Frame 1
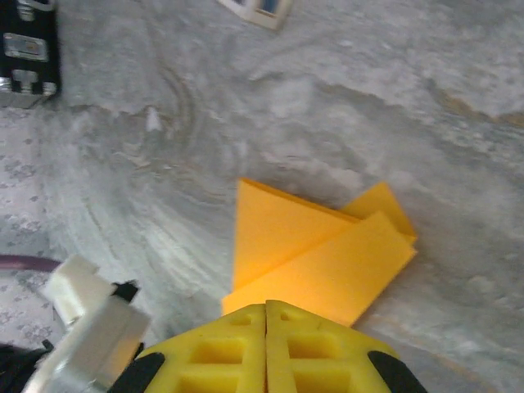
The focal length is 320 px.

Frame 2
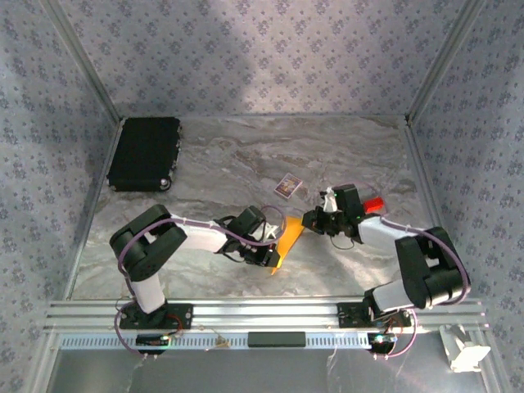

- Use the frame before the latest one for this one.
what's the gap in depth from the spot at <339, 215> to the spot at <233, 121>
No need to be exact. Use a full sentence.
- How much farther the spot at <233, 121> is than the spot at <339, 215> from the camera: 5 centimetres.
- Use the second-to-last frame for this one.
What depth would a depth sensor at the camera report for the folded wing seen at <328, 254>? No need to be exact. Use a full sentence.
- The distance between the lens and the folded wing seen at <328, 254> is 11 centimetres.
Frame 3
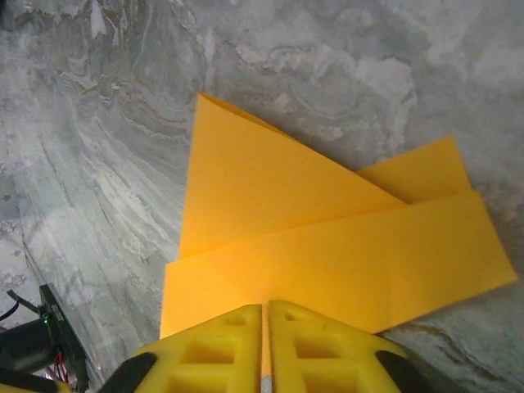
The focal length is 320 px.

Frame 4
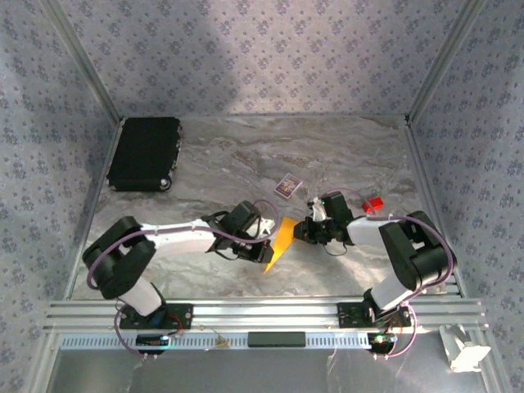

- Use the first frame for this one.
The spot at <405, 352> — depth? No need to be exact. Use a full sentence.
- The estimated depth of the spot at <405, 352> from the camera is 11 centimetres.
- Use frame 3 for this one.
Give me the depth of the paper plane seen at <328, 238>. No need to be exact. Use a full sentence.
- As far as I can tell, the paper plane seen at <328, 238> is 7 centimetres from the camera.
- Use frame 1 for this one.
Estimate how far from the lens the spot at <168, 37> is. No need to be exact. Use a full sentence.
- Measured from the camera, the spot at <168, 37> is 20 centimetres away.
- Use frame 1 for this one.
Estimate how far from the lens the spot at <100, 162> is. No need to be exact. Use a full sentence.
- The spot at <100, 162> lies at roughly 33 centimetres from the camera.
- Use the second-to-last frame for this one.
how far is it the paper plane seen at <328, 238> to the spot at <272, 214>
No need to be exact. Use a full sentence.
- In the real scene, the paper plane seen at <328, 238> and the spot at <272, 214> are separated by 2 centimetres, point to point.
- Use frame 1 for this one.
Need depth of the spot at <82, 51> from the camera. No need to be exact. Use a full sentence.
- As far as I can tell, the spot at <82, 51> is 34 centimetres from the camera.
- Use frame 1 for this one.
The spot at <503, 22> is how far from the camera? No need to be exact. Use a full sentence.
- Seen from the camera, the spot at <503, 22> lies at a depth of 8 centimetres.
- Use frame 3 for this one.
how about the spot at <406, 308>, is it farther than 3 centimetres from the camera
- yes
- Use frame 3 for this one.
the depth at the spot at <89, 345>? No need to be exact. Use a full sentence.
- Along the camera's viewing axis, the spot at <89, 345> is 32 centimetres out.
